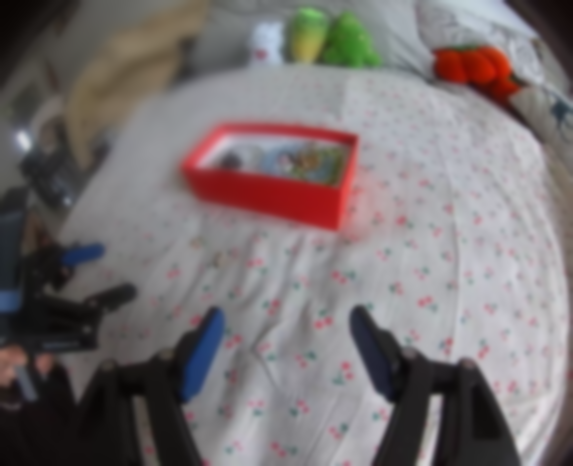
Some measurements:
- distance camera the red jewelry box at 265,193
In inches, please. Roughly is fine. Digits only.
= 8
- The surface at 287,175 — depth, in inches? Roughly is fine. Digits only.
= 8
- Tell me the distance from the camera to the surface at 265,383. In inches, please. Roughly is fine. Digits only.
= 6
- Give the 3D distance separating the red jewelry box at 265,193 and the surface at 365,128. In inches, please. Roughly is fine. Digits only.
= 8
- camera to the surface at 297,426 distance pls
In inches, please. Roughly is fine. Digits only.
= 5
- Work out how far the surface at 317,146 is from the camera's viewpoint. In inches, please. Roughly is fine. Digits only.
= 8
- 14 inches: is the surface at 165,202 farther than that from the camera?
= no
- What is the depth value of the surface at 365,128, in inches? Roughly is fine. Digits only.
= 11
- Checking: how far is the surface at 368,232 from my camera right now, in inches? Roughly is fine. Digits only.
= 8
